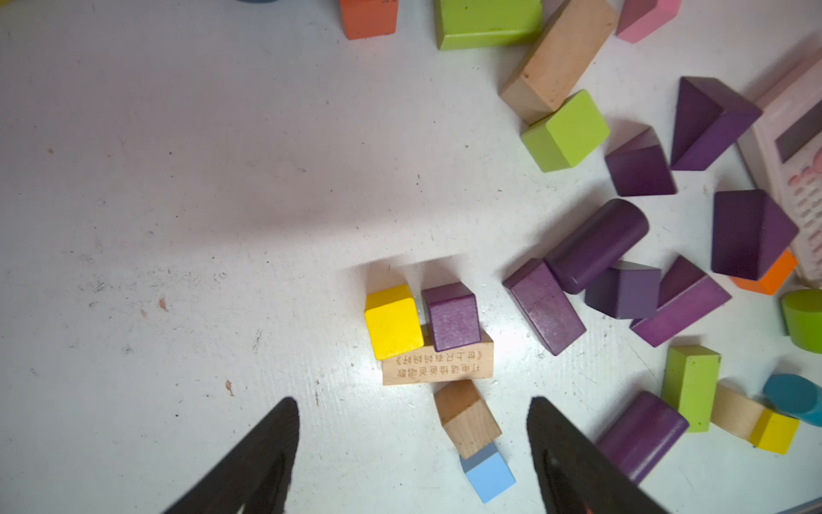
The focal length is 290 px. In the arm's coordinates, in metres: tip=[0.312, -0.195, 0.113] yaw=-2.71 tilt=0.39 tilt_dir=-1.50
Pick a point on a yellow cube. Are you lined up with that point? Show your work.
Yellow cube: at (392, 320)
Going straight down, the gripper lands at: (395, 333)
Gap right in the picture ≈ -0.002 m
Gap up in the picture ≈ 0.008 m
Picture right, in the arm's axes = (cos(yaw), sin(yaw)) = (cos(-2.71), sin(-2.71)) = (-0.908, -0.418)
Picture up, in the arm's axes = (-sin(yaw), cos(yaw)) = (0.418, -0.908)
Move = gap right × picture right + gap up × picture up = -0.002 × (-0.908, -0.418) + 0.008 × (0.418, -0.908) = (0.005, -0.006) m
Target = tip + move = (0.312, -0.195) + (0.005, -0.006) = (0.317, -0.201) m
Distance to move = √(0.005² + (-0.006)²) = 0.008 m
Lined up (within 0.02 m)? 0.008 < 0.02, so yes
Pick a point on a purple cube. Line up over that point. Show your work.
Purple cube: at (532, 284)
Going straight down, the gripper lands at: (395, 333)
Gap right in the picture ≈ 0.090 m
Gap up in the picture ≈ 0.020 m
Picture right, in the arm's axes = (cos(yaw), sin(yaw)) = (cos(-2.71), sin(-2.71)) = (-0.908, -0.418)
Picture up, in the arm's axes = (-sin(yaw), cos(yaw)) = (0.418, -0.908)
Move = gap right × picture right + gap up × picture up = 0.090 × (-0.908, -0.418) + 0.020 × (0.418, -0.908) = (-0.073, -0.056) m
Target = tip + move = (0.312, -0.195) + (-0.073, -0.056) = (0.239, -0.251) m
Distance to move = √((-0.073)² + (-0.056)²) = 0.092 m
Lined up already (within 0.02 m)? 0.092 ≥ 0.02, so no
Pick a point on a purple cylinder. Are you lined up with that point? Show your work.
Purple cylinder: at (615, 229)
Going straight down, the gripper lands at: (395, 333)
Gap right in the picture ≈ 0.134 m
Gap up in the picture ≈ 0.054 m
Picture right, in the arm's axes = (cos(yaw), sin(yaw)) = (cos(-2.71), sin(-2.71)) = (-0.908, -0.418)
Picture up, in the arm's axes = (-sin(yaw), cos(yaw)) = (0.418, -0.908)
Move = gap right × picture right + gap up × picture up = 0.134 × (-0.908, -0.418) + 0.054 × (0.418, -0.908) = (-0.099, -0.105) m
Target = tip + move = (0.312, -0.195) + (-0.099, -0.105) = (0.213, -0.300) m
Distance to move = √((-0.099)² + (-0.105)²) = 0.144 m
Lined up (within 0.02 m)? 0.144 ≥ 0.02, so no
